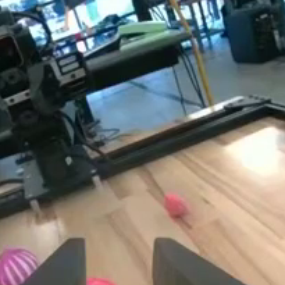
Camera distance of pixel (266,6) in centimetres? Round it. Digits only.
413

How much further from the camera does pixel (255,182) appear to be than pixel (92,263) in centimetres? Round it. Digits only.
8

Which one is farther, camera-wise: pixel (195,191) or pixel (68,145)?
pixel (68,145)

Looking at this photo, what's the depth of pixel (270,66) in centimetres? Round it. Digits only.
419

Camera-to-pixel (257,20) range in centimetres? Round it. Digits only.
421

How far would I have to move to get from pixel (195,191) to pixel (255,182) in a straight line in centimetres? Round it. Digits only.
8

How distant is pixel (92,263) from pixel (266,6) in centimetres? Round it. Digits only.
401

